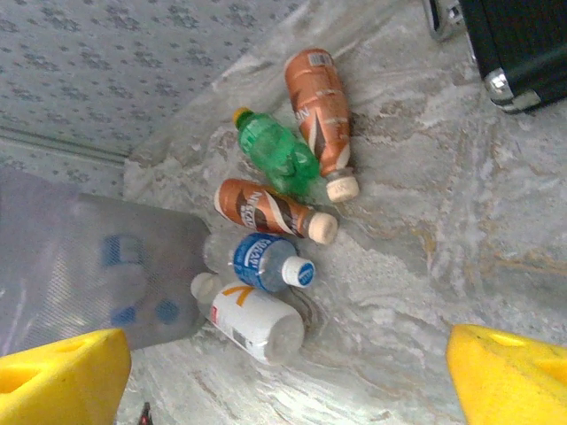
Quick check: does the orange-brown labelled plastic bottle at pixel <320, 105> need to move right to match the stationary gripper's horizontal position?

no

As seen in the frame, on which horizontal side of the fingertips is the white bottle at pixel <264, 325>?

left

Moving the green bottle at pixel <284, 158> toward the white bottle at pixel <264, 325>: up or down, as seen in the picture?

down

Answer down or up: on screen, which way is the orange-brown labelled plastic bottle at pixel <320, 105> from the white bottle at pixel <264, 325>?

up

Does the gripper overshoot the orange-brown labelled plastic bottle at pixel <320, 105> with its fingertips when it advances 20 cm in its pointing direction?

no

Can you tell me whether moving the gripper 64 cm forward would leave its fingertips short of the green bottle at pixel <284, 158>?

no

